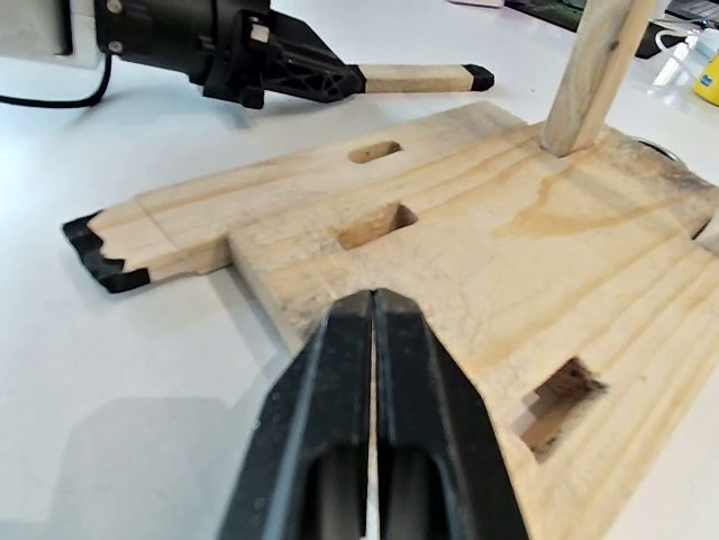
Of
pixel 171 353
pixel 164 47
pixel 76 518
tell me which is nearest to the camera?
pixel 76 518

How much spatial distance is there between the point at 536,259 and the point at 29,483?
0.587ft

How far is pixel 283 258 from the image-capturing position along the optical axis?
121 mm

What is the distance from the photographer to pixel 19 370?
0.368 ft

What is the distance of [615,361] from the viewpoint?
4.26 inches

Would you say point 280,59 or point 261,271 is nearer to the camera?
point 261,271

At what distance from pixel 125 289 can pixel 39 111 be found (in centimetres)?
17.3

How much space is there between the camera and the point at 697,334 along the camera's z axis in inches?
4.66

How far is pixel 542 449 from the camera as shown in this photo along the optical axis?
0.092m

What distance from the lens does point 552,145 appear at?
183mm

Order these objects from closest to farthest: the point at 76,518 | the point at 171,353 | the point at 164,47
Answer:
the point at 76,518 < the point at 171,353 < the point at 164,47

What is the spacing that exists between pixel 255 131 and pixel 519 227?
17.1 cm

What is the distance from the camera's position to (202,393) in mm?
115

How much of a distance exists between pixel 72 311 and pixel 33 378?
0.027 meters

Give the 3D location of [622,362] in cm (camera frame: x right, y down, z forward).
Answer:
(8.2, 2.4, 10.9)

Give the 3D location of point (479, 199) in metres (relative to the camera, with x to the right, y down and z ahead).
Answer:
(0.052, -0.040, 0.153)

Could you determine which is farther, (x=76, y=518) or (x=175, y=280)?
(x=175, y=280)

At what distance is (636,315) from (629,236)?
46mm

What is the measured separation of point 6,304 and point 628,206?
0.266 metres

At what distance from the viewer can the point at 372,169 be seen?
16.3 centimetres

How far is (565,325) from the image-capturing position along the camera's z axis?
0.377 feet

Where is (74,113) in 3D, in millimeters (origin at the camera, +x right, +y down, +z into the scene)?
(-177, -107, 206)
